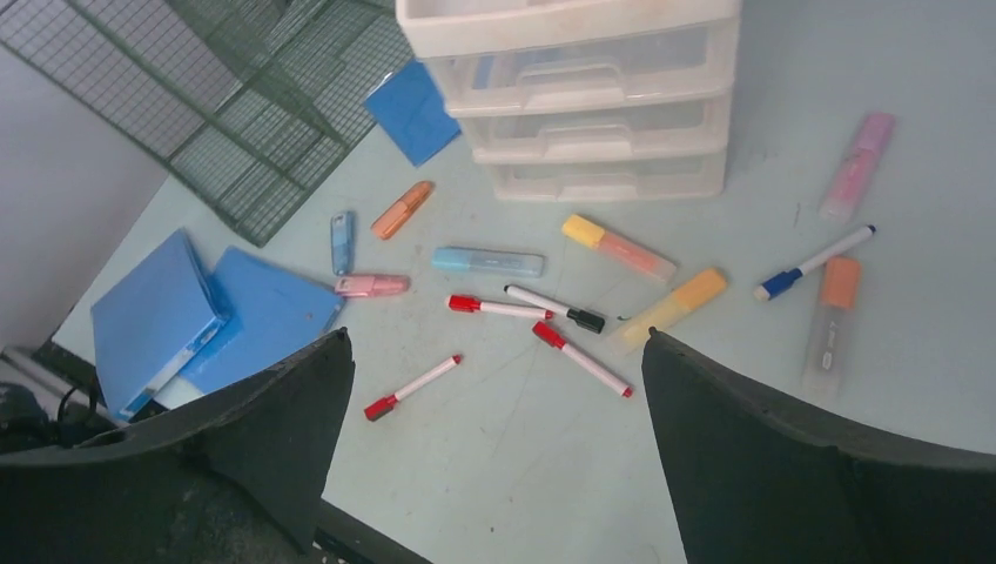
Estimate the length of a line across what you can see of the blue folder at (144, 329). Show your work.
Physical size ≈ 17.8 cm
Endpoints: (97, 374), (203, 276)
Apparent size = √((203 − 97)² + (374 − 276)²) = 144 px
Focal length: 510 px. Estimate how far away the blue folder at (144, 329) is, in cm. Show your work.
Depth = focal length × physical size / apparent size = 510 × 17.8 / 144 = 63.0 cm
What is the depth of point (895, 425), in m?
0.36
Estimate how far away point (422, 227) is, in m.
0.58
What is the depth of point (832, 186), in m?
0.45
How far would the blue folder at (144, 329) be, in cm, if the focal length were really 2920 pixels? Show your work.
Depth = focal length × physical size / apparent size = 2920 × 17.8 / 144 = 360.9 cm
